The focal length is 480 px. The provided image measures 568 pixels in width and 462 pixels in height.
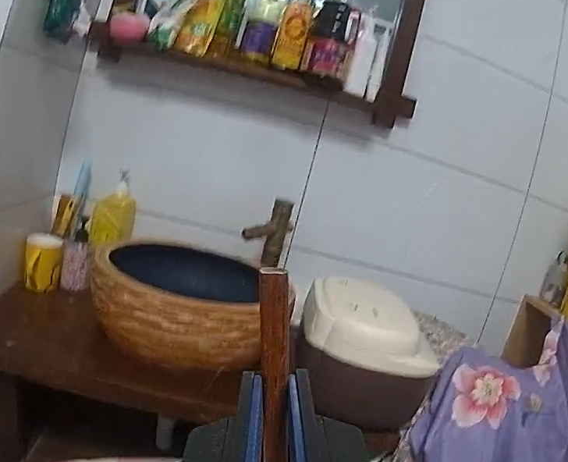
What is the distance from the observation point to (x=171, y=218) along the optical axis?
1110 millimetres

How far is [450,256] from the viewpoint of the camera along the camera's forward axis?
119.9 centimetres

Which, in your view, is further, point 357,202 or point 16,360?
point 357,202

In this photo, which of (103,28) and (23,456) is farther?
(103,28)

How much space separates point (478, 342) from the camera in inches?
49.50

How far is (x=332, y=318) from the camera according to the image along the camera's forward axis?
714mm

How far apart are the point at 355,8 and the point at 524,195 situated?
0.666 meters

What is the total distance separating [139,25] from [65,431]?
34.10 inches

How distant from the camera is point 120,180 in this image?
104.6 cm

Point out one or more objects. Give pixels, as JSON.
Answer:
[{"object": "dark wooden chopstick", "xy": [275, 349]}]

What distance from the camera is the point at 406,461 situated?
74.2cm

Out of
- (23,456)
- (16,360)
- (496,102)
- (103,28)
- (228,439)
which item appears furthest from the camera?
(496,102)

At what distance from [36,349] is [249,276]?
1.508 ft

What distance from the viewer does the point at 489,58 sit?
111.0 centimetres

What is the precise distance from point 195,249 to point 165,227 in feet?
0.396

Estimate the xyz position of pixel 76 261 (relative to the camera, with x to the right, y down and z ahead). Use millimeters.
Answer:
(-445, 60, 959)

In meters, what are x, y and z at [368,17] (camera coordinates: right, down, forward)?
(0.191, -0.484, 0.998)

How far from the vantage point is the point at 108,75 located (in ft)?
3.400
